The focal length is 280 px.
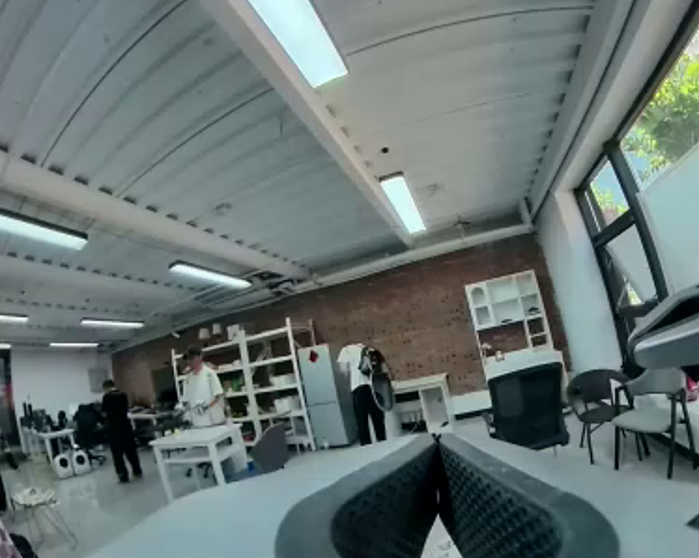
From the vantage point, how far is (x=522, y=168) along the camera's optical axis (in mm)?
2936

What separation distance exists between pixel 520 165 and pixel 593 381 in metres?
2.636

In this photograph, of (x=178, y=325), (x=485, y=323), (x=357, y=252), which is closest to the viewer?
(x=485, y=323)

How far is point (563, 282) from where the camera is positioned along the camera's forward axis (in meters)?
3.215

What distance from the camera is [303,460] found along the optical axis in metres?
3.763

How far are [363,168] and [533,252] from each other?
10.306 feet

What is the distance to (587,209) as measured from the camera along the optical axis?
265.6 cm

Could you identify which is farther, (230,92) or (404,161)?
(404,161)

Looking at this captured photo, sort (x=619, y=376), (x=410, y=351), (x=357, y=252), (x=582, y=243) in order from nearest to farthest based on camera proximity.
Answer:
(x=619, y=376), (x=582, y=243), (x=410, y=351), (x=357, y=252)

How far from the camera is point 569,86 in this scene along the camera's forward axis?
1.640 meters

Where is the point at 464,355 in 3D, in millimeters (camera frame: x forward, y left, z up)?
(4127, -1794, -1243)

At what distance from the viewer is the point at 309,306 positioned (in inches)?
210.78

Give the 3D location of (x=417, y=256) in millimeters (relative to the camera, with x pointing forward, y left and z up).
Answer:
(4424, -1076, 370)

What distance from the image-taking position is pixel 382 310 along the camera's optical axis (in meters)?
4.791

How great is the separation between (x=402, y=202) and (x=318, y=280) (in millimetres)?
2593

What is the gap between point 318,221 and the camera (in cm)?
378.7

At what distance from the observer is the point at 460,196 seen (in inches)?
139.96

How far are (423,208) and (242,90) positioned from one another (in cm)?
268.2

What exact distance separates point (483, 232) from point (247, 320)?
485.0 centimetres

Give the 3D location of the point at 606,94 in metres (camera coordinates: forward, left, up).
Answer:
(1.322, -1.793, 1.474)

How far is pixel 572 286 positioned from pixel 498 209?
1744 mm

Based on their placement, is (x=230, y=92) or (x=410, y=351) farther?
(x=410, y=351)

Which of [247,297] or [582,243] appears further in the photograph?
[247,297]
